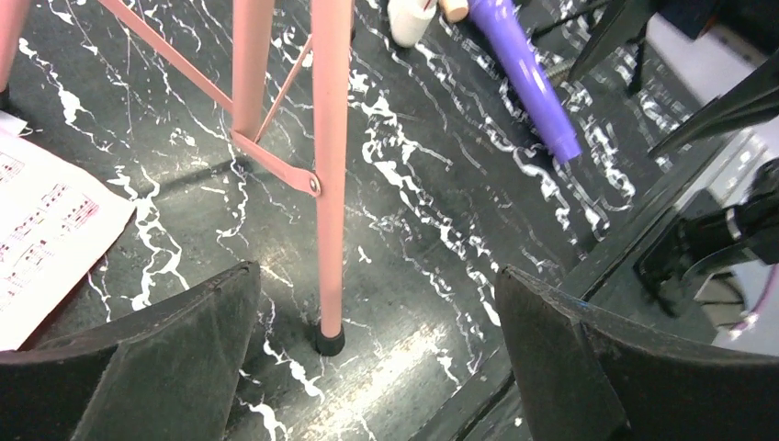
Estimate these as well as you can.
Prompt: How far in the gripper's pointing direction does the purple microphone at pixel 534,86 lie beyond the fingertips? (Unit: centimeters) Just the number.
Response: 30.7

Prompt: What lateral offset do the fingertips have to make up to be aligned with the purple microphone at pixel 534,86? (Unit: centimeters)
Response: right 16.7

